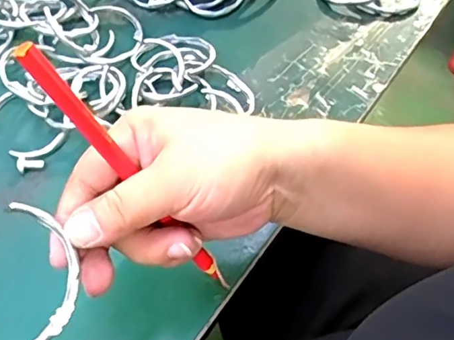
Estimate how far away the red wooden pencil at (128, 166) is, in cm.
24.5
